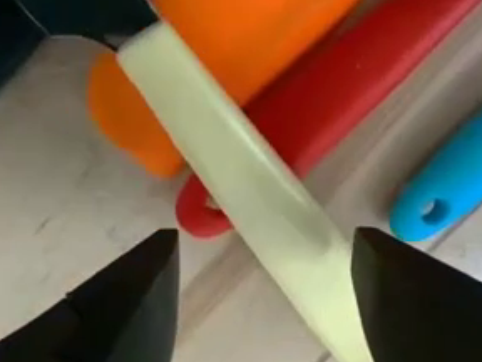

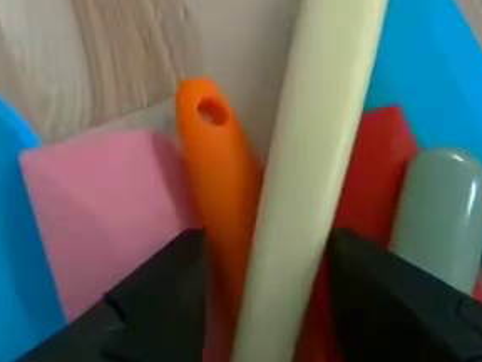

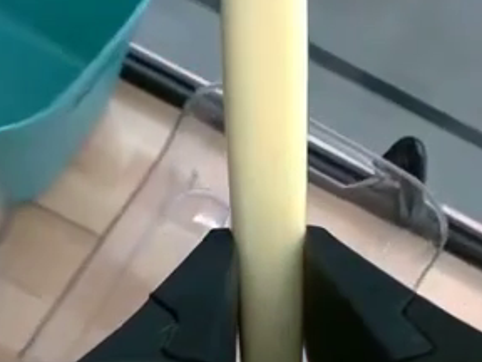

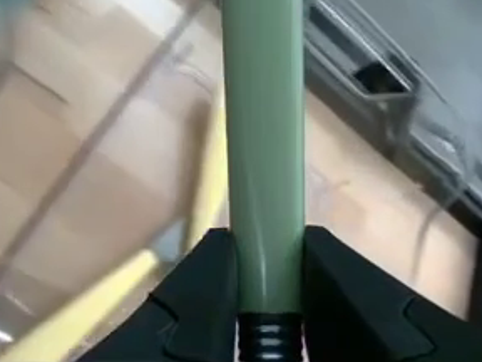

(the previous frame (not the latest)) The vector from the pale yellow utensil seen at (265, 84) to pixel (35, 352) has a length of twenty-nine centimetres.
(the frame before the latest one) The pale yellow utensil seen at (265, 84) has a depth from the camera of nine centimetres.
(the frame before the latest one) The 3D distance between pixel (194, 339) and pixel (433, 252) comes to forty-two centimetres.
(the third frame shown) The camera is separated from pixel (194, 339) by six centimetres.
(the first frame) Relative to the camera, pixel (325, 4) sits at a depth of ten centimetres.
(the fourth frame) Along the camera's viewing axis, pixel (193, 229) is thirty-one centimetres out.
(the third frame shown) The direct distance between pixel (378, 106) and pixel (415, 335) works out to one hundred eighty-five centimetres.
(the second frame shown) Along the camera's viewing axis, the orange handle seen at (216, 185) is ten centimetres out.
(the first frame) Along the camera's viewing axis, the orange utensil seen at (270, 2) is ten centimetres out.
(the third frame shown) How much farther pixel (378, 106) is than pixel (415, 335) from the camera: one hundred seventy-eight centimetres.
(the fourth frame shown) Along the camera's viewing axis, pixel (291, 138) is ten centimetres out.
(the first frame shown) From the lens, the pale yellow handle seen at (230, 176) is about ten centimetres away.
